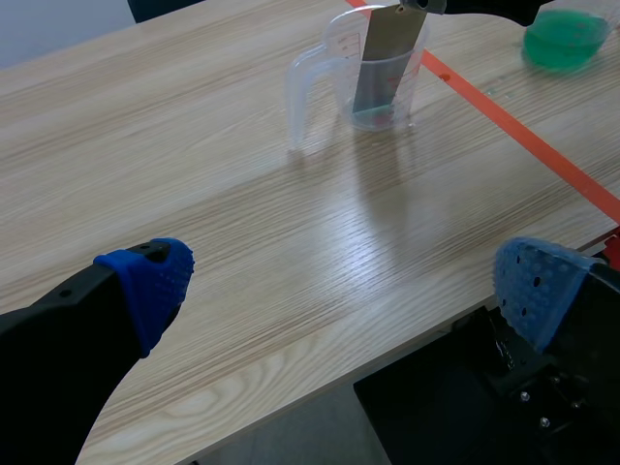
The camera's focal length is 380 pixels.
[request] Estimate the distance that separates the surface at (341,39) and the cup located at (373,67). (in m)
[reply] Looks like 0.080 metres.
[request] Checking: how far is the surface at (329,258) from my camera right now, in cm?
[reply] About 31.0 centimetres.
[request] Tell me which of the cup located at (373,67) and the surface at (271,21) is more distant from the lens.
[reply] Probably the surface at (271,21).
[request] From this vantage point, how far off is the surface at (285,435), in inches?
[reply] Depth: 34.0 inches.
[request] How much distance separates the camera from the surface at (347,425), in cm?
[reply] The camera is 86.0 centimetres from the surface at (347,425).
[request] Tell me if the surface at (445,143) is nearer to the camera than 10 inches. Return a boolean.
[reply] false
